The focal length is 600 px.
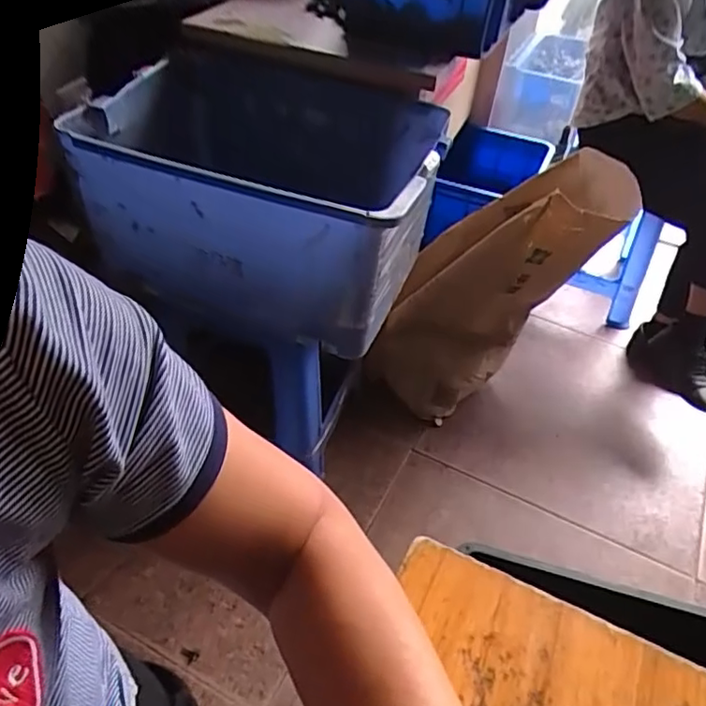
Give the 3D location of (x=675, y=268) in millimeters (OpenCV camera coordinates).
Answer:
(817, -215, 1513)

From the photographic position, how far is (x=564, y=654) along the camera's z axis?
1.089 feet

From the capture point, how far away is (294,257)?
785 mm

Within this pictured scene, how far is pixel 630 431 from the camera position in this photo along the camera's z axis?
1.448m

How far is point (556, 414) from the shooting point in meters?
1.609

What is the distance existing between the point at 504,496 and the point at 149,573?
732 millimetres

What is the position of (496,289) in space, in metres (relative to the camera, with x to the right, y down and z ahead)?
(0.297, -0.131, 1.234)

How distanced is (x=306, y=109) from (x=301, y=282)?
28.5 centimetres

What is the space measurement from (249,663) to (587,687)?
0.819 m

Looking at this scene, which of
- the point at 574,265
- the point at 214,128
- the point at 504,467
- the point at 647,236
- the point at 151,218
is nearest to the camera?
the point at 151,218

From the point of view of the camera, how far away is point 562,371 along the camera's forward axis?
1.609m

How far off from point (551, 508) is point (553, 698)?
101.7 cm

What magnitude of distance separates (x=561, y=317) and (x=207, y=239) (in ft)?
3.807

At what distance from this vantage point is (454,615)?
346 mm

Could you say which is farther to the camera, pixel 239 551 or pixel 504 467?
pixel 504 467

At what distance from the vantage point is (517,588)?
359 millimetres

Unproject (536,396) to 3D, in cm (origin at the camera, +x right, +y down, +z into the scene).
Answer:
(50.5, 12.0, 164.0)

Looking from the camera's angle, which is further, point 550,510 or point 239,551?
point 550,510

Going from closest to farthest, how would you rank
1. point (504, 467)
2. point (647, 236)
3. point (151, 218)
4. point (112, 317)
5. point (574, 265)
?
1. point (112, 317)
2. point (151, 218)
3. point (574, 265)
4. point (504, 467)
5. point (647, 236)

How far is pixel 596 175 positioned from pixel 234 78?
0.699 m

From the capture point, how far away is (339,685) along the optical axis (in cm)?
27.3

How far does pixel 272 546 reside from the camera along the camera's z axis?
0.306m

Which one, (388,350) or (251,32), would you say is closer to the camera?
(251,32)
